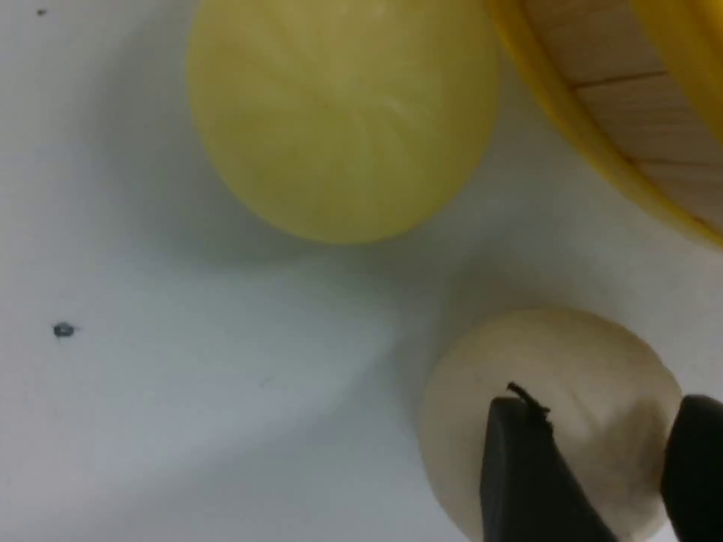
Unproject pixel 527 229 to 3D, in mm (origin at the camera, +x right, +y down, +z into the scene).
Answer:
(36, -9, 149)

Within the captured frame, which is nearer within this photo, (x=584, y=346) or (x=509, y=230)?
(x=584, y=346)

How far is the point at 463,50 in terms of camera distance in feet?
0.374

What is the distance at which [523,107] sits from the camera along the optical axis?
0.476 ft

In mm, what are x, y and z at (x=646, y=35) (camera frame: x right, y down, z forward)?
(40, -33, 98)

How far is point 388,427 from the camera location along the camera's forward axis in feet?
0.501

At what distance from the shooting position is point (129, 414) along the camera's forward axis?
145mm

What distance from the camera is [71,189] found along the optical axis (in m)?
0.136

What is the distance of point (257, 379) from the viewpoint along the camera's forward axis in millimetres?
147

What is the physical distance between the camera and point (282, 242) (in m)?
0.143

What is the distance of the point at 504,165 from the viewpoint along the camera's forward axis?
0.480ft

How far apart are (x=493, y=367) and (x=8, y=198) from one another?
0.331ft

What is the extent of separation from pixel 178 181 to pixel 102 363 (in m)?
0.042

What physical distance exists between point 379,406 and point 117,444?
0.190 feet

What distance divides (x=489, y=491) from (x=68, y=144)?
10.3cm

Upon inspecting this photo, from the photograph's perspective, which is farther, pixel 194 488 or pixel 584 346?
pixel 194 488

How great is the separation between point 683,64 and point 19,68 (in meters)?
0.117

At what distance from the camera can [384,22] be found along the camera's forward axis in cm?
10.8

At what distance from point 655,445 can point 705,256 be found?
56 mm

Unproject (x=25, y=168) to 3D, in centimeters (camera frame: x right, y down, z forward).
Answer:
(-6.7, -2.1, 13.5)

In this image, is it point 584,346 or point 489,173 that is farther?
point 489,173
